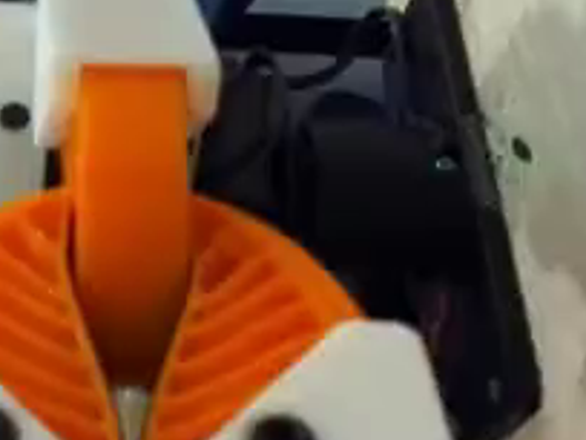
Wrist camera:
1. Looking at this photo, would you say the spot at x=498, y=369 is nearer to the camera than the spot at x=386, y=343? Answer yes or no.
No.
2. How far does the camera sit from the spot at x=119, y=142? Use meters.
Approx. 0.174 m.
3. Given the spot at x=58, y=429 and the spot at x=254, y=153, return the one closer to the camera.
The spot at x=58, y=429.
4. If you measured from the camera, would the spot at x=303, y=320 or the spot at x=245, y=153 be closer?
The spot at x=303, y=320.
